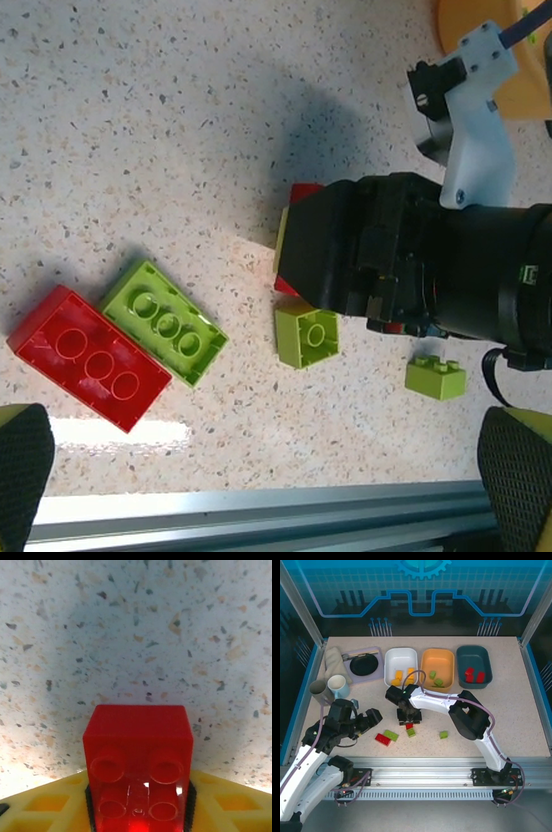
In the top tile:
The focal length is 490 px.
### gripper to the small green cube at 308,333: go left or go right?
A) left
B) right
B) right

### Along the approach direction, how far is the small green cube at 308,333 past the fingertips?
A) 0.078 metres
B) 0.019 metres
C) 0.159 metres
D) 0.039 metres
C) 0.159 metres

